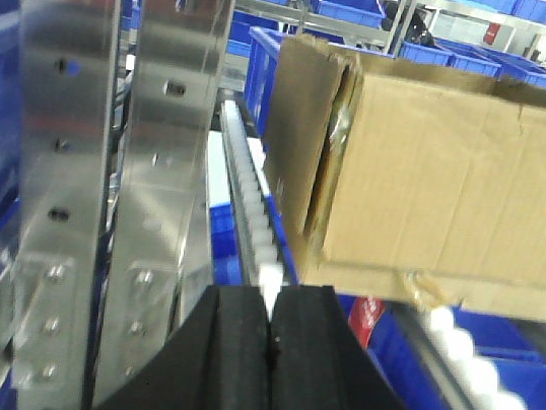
Query: Where in the image can you see any grey perforated uprights? (Use "None" if it's out of view.)
Result: (165,157)
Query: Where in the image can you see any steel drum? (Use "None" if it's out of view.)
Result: None
